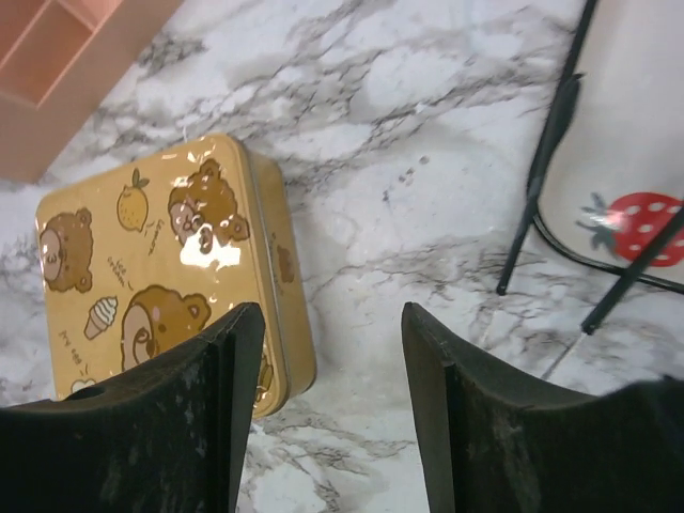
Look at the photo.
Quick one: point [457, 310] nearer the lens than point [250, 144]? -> Yes
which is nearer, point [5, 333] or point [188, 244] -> Point [188, 244]
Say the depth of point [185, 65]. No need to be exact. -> 35 cm
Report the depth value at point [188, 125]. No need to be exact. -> 35 cm
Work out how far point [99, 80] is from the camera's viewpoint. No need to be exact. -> 36 cm
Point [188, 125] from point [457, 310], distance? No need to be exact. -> 26 cm
